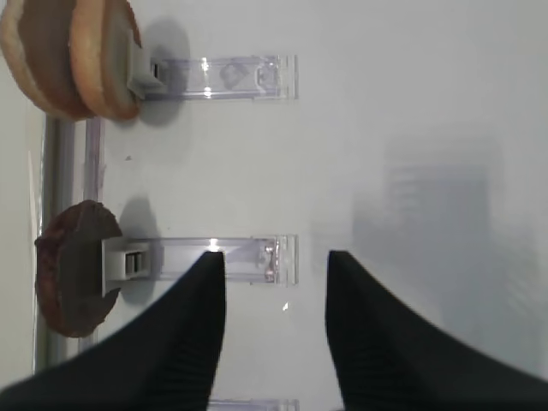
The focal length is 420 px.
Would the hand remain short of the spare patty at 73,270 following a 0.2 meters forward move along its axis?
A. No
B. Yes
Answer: A. No
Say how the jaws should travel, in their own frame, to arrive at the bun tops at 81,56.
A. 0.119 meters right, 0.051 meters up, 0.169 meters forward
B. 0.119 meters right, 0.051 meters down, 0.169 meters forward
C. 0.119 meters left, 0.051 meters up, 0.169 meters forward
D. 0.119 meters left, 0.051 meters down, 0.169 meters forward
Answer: C. 0.119 meters left, 0.051 meters up, 0.169 meters forward
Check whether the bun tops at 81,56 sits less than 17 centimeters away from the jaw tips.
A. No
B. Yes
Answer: A. No
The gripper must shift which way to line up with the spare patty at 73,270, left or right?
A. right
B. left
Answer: B. left
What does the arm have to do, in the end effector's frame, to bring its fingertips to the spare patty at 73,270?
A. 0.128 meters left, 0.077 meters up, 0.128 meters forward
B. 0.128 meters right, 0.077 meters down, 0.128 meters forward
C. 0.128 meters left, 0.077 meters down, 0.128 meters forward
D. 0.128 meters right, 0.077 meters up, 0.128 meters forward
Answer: C. 0.128 meters left, 0.077 meters down, 0.128 meters forward
